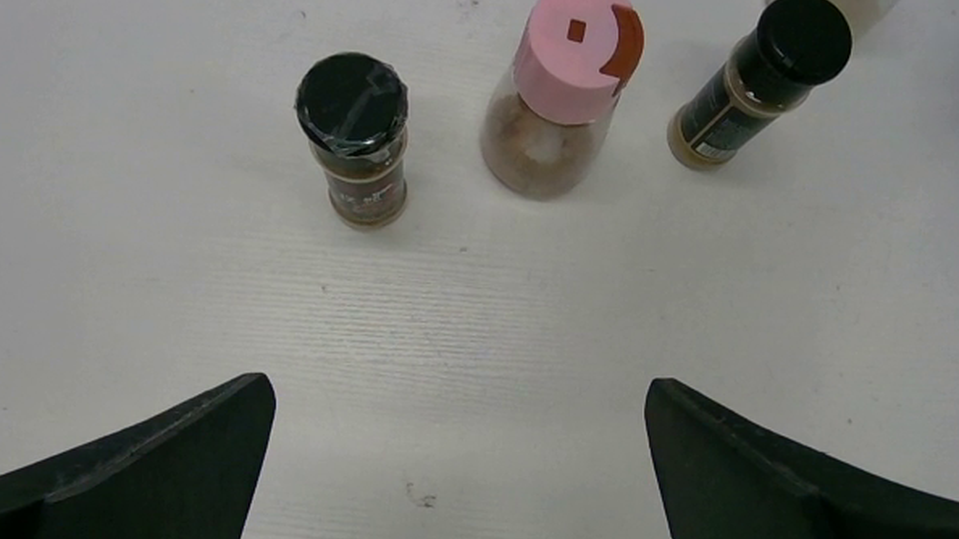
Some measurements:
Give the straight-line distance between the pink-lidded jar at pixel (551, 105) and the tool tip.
Approximately 0.151 meters.
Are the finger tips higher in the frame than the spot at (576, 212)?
No.
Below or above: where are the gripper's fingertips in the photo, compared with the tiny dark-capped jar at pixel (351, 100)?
Below.
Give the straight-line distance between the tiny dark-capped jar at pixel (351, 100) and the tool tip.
Approximately 0.131 meters.
